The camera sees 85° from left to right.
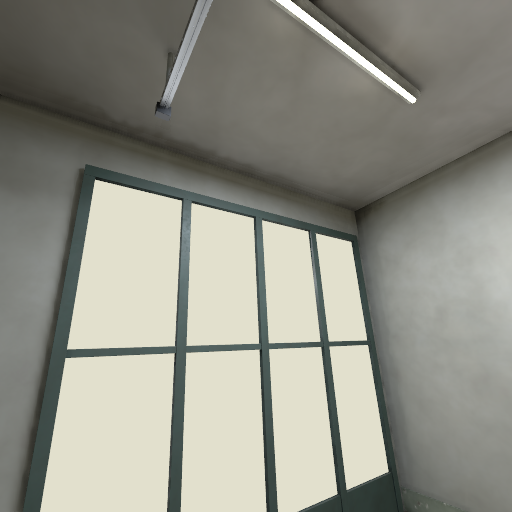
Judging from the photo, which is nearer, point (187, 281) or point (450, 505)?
point (187, 281)

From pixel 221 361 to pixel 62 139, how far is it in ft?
5.482

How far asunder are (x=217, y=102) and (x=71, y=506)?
2.159 metres

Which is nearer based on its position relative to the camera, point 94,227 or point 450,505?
point 94,227

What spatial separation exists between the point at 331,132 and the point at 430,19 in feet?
2.474

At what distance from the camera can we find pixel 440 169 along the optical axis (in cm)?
240.0

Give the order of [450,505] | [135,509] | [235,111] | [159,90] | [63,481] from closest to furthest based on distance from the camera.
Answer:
1. [63,481]
2. [135,509]
3. [159,90]
4. [235,111]
5. [450,505]

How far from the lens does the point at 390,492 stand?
2.180 meters

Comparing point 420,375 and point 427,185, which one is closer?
point 420,375

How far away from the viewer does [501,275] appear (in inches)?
76.89

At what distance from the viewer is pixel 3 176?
1467 mm

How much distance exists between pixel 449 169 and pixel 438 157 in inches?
6.57

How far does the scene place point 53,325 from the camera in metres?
1.396

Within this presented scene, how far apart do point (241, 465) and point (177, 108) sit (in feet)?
7.186

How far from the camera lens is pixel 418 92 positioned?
64.78 inches

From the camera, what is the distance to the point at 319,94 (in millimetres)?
1661

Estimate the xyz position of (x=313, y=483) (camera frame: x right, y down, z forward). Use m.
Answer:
(0.387, 1.532, 1.881)

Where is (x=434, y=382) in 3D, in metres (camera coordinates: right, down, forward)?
(1.415, 1.003, 2.215)

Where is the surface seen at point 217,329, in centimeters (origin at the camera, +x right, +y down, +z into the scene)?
(-25.3, 48.3, 183.7)

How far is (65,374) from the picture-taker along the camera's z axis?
135.4 cm

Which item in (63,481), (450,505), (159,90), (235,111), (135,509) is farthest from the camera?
(450,505)

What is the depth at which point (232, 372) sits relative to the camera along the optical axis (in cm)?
180.6

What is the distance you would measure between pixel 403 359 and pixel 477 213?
1.329 metres
